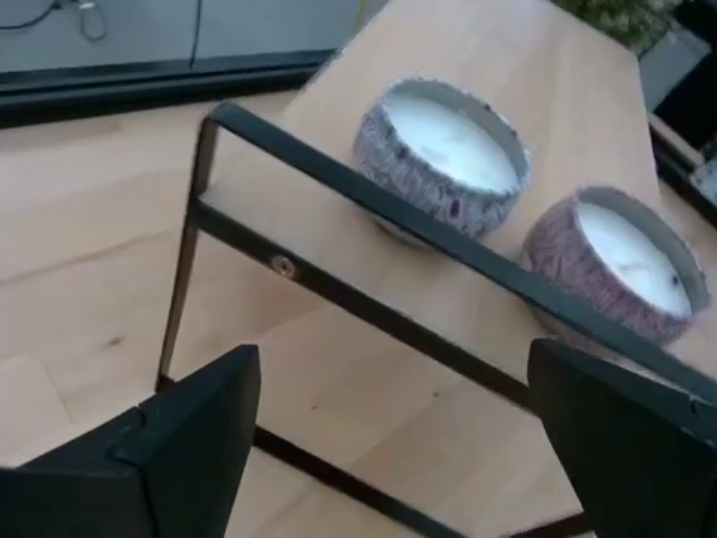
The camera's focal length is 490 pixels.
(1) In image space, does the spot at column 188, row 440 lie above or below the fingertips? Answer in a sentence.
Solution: In the camera image, the spot at column 188, row 440 is below the fingertips.
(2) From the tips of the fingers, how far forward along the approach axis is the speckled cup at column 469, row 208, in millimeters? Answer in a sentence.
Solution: In the gripper's forward direction, the gap from the tips to the speckled cup at column 469, row 208 measures 54 millimeters.
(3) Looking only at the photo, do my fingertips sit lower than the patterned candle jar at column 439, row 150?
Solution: Yes.
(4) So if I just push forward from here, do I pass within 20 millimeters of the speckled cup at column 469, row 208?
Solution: no
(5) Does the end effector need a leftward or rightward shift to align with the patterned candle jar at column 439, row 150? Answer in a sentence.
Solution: In the photo, the patterned candle jar at column 439, row 150 is found to the right of the gripper.
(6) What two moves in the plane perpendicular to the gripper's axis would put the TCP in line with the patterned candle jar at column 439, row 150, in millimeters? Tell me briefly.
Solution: Shift 22 millimeters right and 39 millimeters up.
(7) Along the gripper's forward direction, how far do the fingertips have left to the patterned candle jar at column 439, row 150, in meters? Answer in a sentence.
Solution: Moving straight along its axis, the tool tip reaches the level of the patterned candle jar at column 439, row 150 after 0.072 meters.
